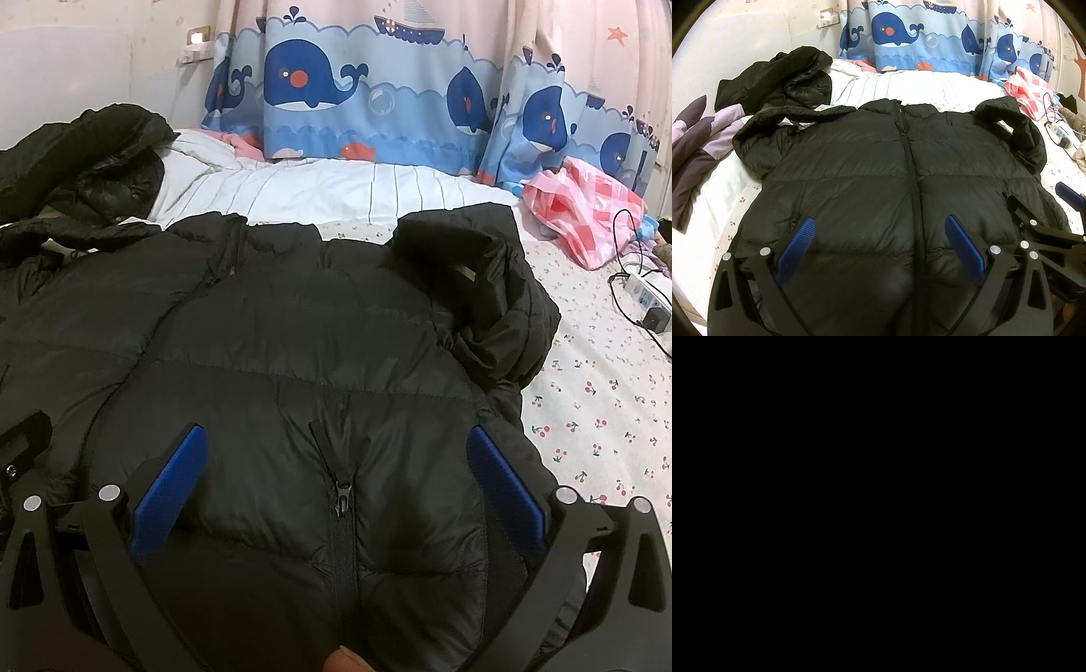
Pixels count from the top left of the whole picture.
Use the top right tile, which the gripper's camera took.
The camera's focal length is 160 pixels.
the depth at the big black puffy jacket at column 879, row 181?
8.3 in.
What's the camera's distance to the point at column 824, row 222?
6.5 in.
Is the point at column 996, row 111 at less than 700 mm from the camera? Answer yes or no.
Yes.
